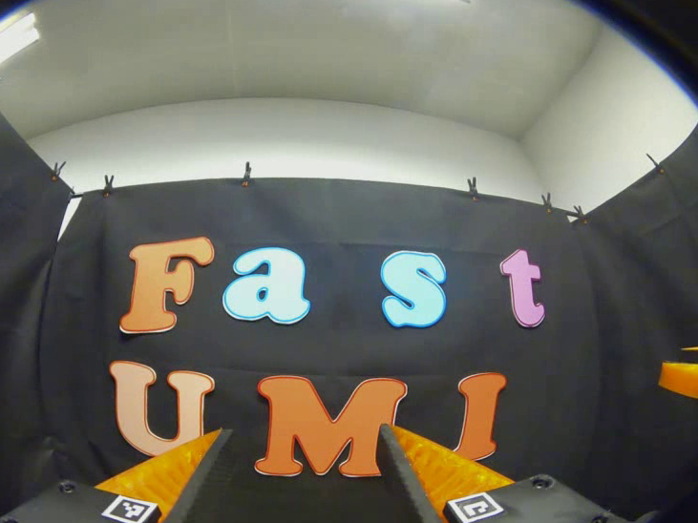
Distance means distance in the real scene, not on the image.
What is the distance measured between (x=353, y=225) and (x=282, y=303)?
0.338 metres

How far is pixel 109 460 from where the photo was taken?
45.4 centimetres

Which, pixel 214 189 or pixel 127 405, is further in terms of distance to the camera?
pixel 214 189

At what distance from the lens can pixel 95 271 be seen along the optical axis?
2.256 feet

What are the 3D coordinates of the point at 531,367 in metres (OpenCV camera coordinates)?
(0.581, 0.342, 0.772)

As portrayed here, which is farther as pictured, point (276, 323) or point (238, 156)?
point (238, 156)

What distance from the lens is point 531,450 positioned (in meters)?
0.623

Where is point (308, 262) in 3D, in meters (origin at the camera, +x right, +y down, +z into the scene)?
(-0.106, 0.004, 0.810)

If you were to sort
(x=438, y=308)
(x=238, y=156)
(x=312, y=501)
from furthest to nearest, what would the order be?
(x=238, y=156) → (x=438, y=308) → (x=312, y=501)

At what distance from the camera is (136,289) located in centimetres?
67.0

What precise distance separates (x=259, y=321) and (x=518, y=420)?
82.1 centimetres

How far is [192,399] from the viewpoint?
1.850ft

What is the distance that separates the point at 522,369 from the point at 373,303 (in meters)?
0.526

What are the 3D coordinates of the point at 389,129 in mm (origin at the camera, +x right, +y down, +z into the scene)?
(280, -950, 1766)

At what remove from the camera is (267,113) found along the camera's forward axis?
5.269 feet

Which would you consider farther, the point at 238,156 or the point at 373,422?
the point at 238,156

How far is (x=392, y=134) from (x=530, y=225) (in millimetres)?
1105

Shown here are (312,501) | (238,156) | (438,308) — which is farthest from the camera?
(238,156)

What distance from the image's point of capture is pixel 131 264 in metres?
0.713

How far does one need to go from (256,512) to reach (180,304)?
631mm

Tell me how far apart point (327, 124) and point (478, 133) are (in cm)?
112.2

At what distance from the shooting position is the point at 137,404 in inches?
20.94

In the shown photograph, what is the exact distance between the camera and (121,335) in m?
0.609
